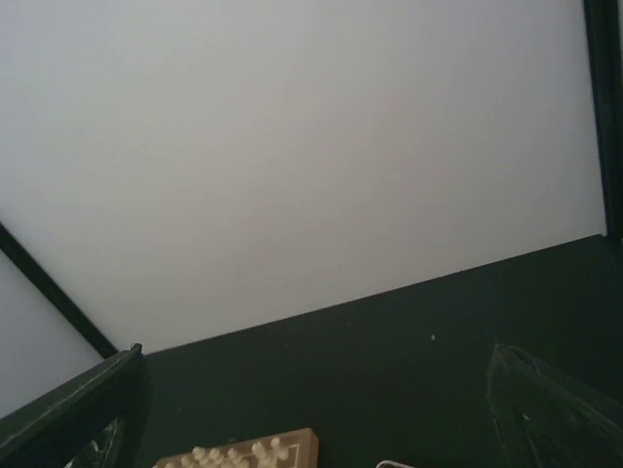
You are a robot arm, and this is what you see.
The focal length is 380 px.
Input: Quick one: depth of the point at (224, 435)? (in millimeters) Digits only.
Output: 654
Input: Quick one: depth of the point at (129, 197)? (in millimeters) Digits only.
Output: 784
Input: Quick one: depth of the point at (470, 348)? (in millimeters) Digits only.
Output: 587
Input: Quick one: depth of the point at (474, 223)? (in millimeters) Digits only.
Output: 714
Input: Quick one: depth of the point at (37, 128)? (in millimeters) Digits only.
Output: 729
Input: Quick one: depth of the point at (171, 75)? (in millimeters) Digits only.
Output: 644
